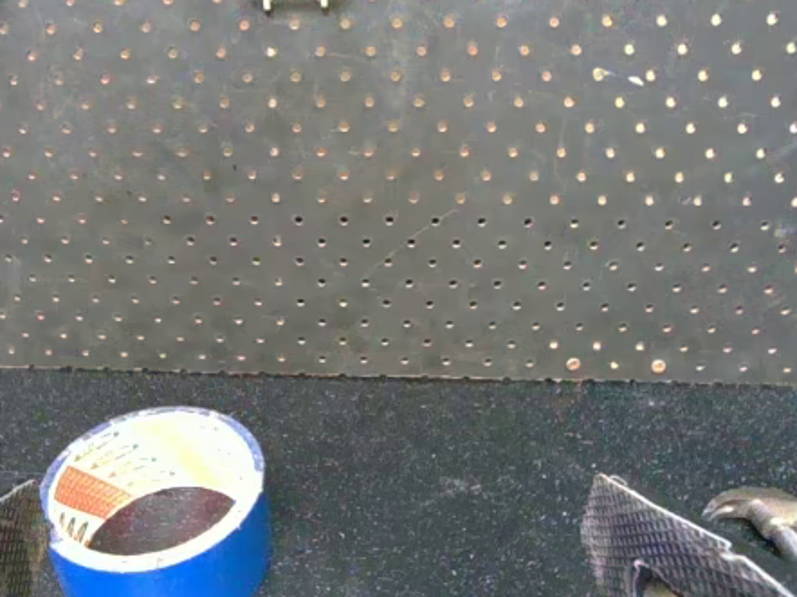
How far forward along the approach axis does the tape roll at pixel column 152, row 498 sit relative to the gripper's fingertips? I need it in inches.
That'd be 5.5 inches.

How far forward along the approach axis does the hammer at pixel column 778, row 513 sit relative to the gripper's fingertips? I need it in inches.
That'd be 4.7 inches.

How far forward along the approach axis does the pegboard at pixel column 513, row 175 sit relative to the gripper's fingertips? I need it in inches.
That'd be 9.6 inches.

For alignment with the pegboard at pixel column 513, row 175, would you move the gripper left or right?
Right, judging by the image.

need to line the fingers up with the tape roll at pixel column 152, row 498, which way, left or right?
Going by the photo, left.

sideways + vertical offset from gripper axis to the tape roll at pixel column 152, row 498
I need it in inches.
It's 3.3 inches left and 6.0 inches down.

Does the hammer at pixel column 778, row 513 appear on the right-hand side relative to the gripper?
yes

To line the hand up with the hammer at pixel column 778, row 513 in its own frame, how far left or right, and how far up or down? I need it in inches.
It's 8.1 inches right and 5.3 inches down.

